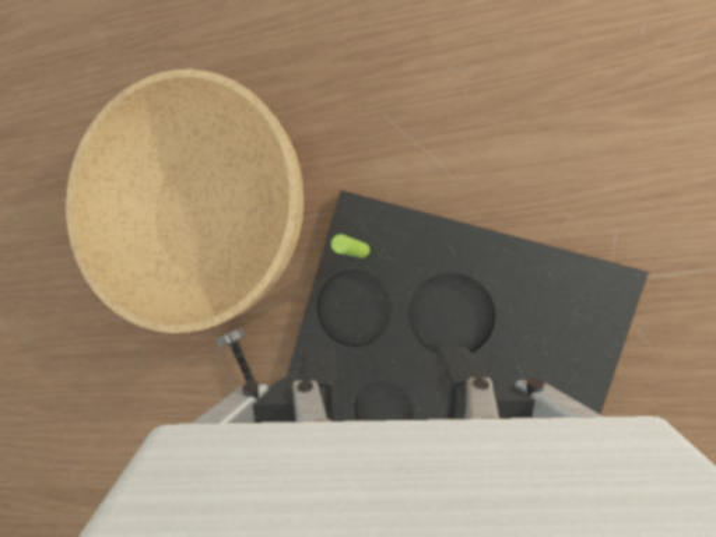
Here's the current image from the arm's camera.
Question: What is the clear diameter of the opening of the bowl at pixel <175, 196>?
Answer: approximately 0.157 m

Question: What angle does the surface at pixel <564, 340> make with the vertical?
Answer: approximately 90°

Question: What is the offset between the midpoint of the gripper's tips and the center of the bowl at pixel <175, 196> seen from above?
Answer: approximately 0.166 m

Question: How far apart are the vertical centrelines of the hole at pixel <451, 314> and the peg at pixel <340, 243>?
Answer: approximately 0.070 m

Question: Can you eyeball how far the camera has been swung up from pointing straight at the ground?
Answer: approximately 12°

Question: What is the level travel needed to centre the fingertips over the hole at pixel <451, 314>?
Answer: approximately 0.026 m

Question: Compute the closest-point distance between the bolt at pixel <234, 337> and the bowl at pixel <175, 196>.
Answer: approximately 0.013 m

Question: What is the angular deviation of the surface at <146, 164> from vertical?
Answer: approximately 52°

